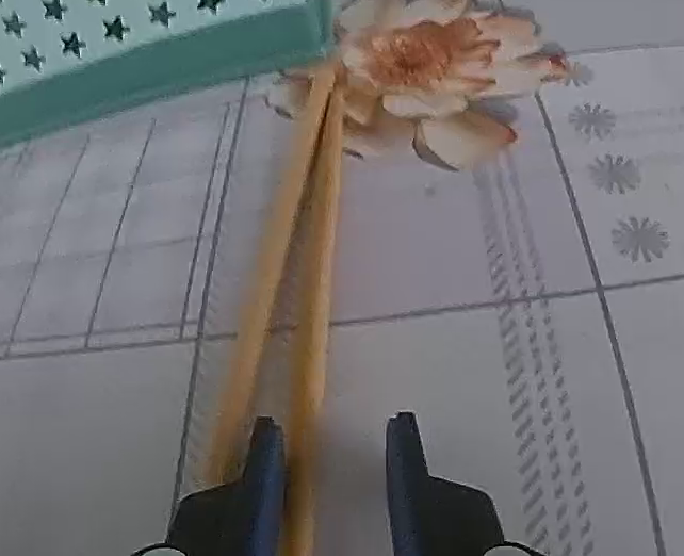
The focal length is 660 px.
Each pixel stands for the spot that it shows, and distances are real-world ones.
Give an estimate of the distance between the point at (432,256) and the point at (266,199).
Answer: 0.055 meters.
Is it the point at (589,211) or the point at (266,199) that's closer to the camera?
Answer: The point at (589,211).
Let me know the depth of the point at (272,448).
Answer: 0.109 meters.
